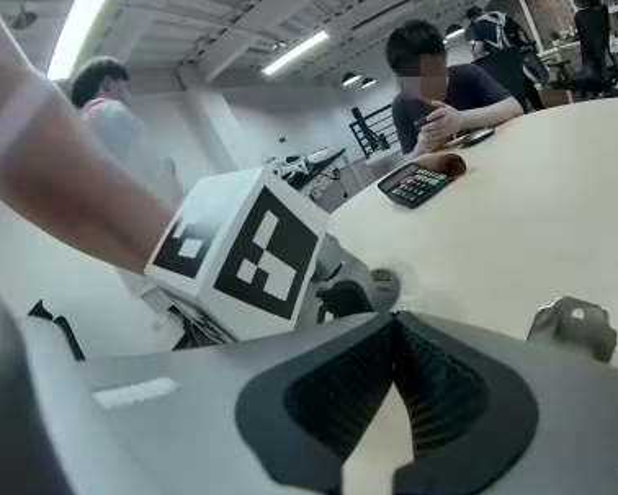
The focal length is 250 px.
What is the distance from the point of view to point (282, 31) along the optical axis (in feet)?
10.467

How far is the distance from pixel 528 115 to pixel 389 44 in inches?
20.17

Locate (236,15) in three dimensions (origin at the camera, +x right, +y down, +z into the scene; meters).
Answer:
(-1.193, -2.825, 2.427)

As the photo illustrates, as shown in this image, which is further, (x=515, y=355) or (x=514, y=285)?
(x=514, y=285)

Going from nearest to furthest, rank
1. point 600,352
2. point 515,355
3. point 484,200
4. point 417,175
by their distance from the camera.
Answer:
point 515,355 < point 600,352 < point 484,200 < point 417,175

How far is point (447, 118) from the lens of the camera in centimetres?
52.2

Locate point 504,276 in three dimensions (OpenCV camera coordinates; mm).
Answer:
(197, 41, 207)

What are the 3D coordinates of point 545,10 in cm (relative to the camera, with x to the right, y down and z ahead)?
(335.1, -358.0, 144.1)

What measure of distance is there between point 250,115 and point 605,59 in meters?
4.751

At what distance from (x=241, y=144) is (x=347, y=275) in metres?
3.909

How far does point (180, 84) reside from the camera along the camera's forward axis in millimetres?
3121

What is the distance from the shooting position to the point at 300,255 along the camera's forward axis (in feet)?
0.487

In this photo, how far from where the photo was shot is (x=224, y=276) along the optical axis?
117 mm

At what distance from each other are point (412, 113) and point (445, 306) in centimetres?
84.5

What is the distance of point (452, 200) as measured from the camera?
0.387m

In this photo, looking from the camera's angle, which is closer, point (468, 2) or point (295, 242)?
point (295, 242)

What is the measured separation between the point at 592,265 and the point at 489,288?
107 millimetres

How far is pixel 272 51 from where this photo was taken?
3.697m

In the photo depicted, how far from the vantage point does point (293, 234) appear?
0.477 ft

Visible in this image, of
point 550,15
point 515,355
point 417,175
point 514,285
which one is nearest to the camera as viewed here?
point 515,355

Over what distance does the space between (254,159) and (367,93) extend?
2.943 m

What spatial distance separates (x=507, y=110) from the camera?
1.648 ft

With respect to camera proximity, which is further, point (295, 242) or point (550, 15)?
point (550, 15)
